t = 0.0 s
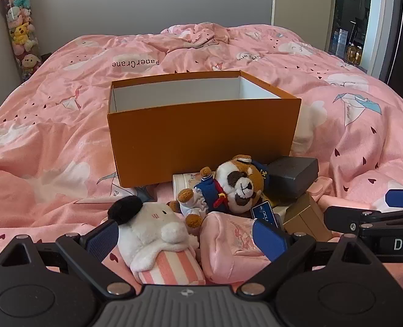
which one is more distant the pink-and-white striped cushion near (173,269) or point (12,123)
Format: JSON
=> {"value": "point (12,123)"}
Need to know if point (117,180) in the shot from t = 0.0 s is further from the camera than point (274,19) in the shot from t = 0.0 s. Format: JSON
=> {"value": false}
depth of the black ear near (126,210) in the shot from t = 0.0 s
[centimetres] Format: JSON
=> {"value_cm": 20.3}
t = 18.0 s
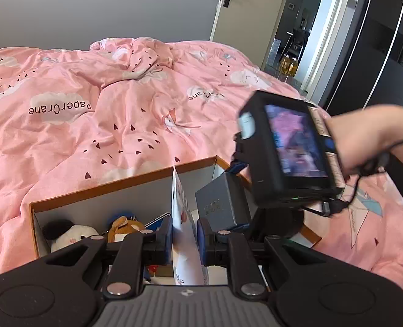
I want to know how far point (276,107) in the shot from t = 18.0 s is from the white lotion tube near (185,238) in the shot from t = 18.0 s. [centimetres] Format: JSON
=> {"value_cm": 11.5}
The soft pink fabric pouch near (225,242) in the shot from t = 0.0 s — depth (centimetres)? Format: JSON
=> {"value_cm": 21.8}
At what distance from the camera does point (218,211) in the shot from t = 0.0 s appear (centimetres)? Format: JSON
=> {"value_cm": 28.0}
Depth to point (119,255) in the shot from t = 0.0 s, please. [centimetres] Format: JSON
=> {"value_cm": 21.7}
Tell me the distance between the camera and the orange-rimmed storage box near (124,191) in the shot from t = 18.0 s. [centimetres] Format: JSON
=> {"value_cm": 29.9}
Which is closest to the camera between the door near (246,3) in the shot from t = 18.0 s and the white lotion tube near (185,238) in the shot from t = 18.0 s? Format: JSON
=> {"value": "white lotion tube"}
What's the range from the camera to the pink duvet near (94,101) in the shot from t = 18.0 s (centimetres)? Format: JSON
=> {"value_cm": 55.1}
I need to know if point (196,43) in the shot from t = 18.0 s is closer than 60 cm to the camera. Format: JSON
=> {"value": false}
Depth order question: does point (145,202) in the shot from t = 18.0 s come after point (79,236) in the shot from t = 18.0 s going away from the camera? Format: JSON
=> {"value": true}
